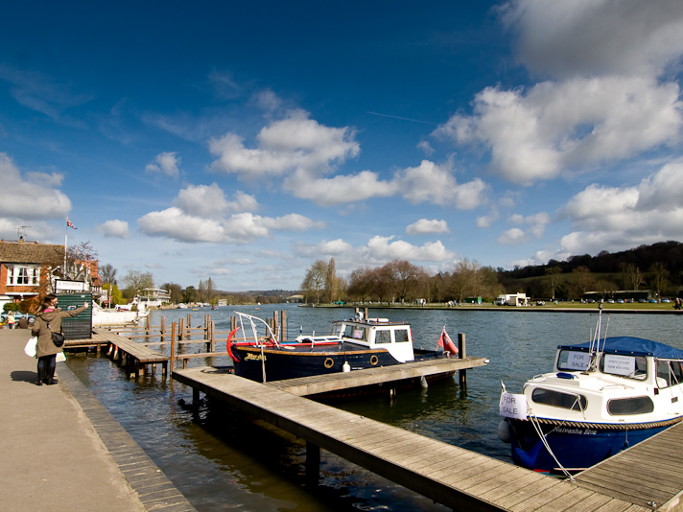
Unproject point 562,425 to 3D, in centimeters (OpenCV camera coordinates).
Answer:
(456, 349, 888)

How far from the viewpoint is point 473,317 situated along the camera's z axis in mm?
71793

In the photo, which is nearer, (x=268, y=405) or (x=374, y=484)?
(x=374, y=484)

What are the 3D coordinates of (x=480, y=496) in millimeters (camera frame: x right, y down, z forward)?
(1797, 3112, 5600)

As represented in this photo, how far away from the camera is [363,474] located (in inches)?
370

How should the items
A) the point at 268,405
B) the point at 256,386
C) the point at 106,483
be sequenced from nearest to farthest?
the point at 106,483 < the point at 268,405 < the point at 256,386

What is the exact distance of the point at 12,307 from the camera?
41.4 meters

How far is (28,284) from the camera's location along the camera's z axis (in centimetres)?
4704

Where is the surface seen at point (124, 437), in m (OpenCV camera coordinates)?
(-3.96, 3.32, 8.00)

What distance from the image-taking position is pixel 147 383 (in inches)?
781

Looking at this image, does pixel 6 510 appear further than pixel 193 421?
No

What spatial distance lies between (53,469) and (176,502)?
1.98 m

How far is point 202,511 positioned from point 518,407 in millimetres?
6426

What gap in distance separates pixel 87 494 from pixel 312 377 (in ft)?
31.0

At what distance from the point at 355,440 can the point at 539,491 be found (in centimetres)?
317

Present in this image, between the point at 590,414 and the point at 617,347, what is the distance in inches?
123

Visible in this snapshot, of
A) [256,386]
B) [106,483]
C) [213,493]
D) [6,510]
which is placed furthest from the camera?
[256,386]

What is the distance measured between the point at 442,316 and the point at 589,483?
232 ft

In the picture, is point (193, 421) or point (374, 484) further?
point (193, 421)

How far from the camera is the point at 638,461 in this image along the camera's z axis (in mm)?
7185

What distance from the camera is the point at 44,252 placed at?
5008cm

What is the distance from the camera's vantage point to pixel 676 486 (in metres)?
6.17

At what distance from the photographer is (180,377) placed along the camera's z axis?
1515 centimetres
